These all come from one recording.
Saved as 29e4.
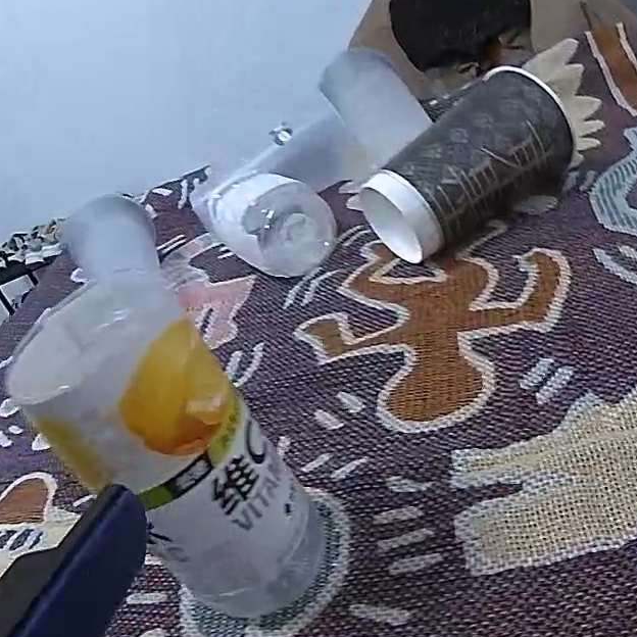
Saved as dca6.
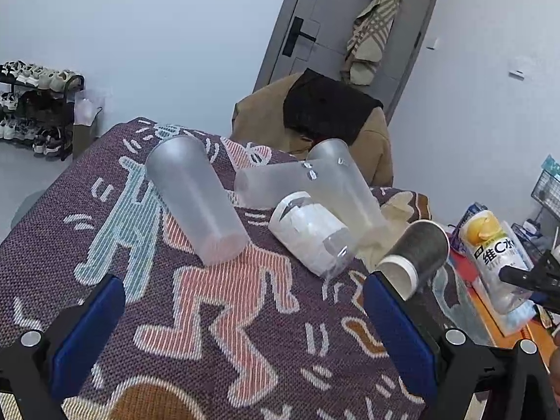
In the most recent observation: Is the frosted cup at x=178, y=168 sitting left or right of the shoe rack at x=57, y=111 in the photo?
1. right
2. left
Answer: 1
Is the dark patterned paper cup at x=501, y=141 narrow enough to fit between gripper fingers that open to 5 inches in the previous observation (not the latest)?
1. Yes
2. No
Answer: 1
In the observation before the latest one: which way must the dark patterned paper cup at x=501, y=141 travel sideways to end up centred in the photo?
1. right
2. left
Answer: 2
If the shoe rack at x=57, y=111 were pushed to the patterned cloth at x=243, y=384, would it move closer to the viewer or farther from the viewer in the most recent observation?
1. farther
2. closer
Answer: 2
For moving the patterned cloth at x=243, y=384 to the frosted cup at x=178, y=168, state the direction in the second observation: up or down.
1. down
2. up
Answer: 2
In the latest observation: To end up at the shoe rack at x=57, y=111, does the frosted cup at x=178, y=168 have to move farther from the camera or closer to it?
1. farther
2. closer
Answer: 1
